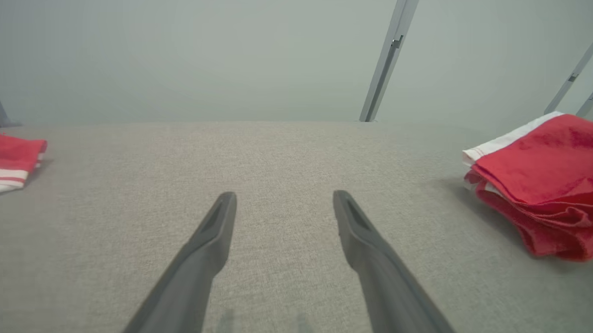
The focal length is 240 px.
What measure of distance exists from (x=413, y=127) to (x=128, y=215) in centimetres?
49.2

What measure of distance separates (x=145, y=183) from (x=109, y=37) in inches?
19.58

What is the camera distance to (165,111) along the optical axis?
25.54 inches

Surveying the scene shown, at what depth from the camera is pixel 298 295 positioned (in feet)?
0.54

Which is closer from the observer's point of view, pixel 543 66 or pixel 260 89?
pixel 260 89

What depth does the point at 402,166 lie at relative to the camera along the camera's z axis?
33.5cm

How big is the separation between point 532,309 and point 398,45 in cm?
74.3

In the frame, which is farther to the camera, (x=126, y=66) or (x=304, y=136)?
(x=126, y=66)

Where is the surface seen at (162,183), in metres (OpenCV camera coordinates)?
(-0.130, 0.017, 0.233)

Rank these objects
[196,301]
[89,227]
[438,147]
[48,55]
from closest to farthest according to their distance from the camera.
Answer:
1. [196,301]
2. [89,227]
3. [438,147]
4. [48,55]

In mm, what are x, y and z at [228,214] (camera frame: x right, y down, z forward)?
(-25, 18, 91)

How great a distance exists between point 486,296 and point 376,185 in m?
0.14

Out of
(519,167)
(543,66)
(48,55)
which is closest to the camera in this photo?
(519,167)

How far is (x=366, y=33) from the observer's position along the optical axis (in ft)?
2.30

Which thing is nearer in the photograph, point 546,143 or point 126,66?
point 546,143

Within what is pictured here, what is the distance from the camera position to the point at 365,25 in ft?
2.25

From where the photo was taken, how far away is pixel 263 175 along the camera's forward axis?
26.7 centimetres

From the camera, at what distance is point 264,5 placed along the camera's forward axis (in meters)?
0.59

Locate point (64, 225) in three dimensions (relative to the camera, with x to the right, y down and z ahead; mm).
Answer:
(-181, 45, 177)

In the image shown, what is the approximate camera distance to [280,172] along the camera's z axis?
0.28 m

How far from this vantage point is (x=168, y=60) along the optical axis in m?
0.59

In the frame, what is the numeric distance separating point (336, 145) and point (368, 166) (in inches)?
2.52

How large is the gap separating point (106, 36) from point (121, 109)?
17.0cm
